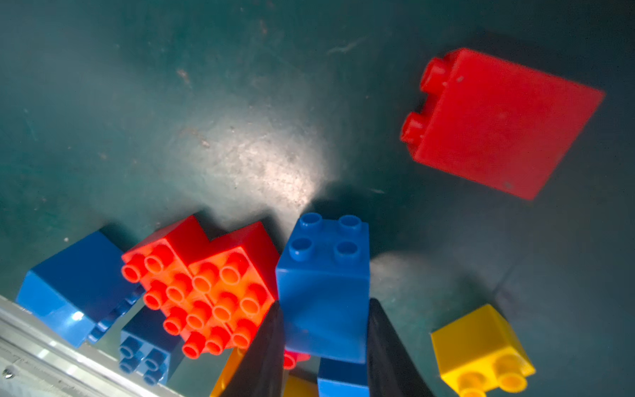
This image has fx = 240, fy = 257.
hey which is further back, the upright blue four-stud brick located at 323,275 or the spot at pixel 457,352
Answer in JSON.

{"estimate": "spot at pixel 457,352"}

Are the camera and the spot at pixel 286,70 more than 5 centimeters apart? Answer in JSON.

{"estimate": true}

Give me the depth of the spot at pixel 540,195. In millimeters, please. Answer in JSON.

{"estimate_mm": 90}

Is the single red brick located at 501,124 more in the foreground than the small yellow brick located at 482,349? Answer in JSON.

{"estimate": true}

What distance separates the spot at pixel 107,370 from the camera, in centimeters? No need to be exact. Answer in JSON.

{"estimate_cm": 21}

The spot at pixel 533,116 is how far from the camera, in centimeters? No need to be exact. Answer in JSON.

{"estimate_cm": 7}

